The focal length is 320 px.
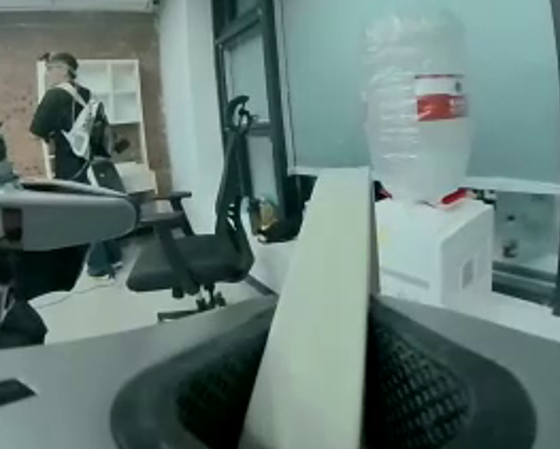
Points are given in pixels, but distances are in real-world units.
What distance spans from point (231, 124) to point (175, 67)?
1.774 meters

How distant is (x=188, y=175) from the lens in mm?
2958

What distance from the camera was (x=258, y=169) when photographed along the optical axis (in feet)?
8.649

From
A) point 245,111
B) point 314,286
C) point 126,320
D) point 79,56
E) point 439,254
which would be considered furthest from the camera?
point 79,56

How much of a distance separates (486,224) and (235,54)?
233.4 cm

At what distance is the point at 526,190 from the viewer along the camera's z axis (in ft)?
3.024

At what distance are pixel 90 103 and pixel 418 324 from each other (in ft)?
7.988

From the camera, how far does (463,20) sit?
87.5 centimetres

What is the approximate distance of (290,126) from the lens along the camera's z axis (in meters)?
1.998

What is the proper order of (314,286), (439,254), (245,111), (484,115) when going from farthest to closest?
(245,111) → (484,115) → (439,254) → (314,286)

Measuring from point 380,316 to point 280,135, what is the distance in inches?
79.79

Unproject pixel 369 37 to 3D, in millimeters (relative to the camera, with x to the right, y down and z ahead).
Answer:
(191, -405, 598)

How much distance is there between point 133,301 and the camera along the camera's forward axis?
2149mm

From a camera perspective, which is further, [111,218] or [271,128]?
[271,128]

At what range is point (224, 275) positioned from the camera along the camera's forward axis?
4.959 feet

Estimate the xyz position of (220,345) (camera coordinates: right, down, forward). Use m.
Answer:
(-0.015, 0.030, 0.080)

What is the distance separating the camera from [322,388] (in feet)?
0.247

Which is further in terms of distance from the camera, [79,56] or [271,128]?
[79,56]

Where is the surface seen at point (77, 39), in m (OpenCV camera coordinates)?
(-2.128, -1.707, 2.670)

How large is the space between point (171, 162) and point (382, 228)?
121.08 inches

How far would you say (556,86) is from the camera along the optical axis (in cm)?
70.6

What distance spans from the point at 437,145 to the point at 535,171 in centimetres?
58.6

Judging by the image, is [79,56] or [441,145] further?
[79,56]
